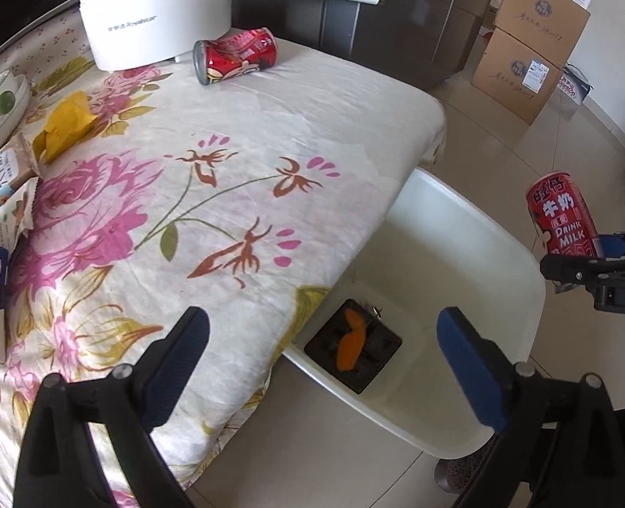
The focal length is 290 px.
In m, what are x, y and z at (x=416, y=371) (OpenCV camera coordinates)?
(0.162, 0.189, 0.407)

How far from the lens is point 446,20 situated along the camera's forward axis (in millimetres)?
504

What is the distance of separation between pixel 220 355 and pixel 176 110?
22.2 centimetres

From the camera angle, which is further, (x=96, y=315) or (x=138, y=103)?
(x=138, y=103)

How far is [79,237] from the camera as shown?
0.16 meters

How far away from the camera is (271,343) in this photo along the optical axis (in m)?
0.14

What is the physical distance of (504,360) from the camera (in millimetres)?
69

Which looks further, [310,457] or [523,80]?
[523,80]

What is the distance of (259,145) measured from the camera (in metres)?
0.21

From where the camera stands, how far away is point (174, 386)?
79 millimetres

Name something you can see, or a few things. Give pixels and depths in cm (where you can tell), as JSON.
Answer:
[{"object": "open white plastic bin", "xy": [498, 236], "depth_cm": 25.3}, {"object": "yellow crumpled wrapper", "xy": [66, 122]}, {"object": "flower-printed cloth", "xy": [241, 171], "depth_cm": 19.2}]

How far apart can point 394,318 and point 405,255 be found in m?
0.13

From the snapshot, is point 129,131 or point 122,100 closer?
point 129,131

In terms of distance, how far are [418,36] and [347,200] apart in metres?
0.58

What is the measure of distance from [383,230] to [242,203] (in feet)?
0.77

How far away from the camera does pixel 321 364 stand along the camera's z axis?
15.71 inches

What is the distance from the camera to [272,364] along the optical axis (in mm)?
142

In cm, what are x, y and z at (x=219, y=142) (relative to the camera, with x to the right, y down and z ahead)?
(-7.4, -8.6, 20.5)
